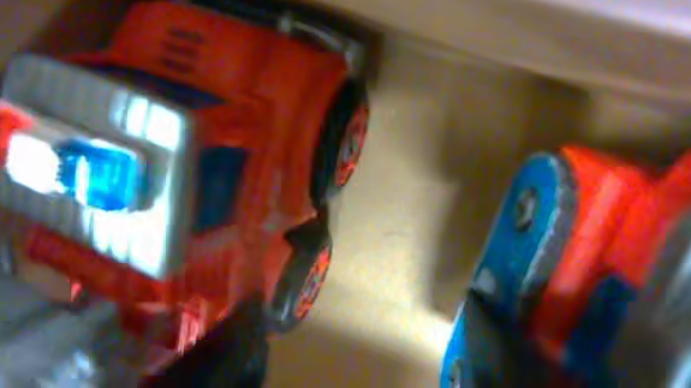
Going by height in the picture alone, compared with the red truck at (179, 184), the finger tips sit lower.
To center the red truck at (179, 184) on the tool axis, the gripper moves 27mm to the left and 44mm up.
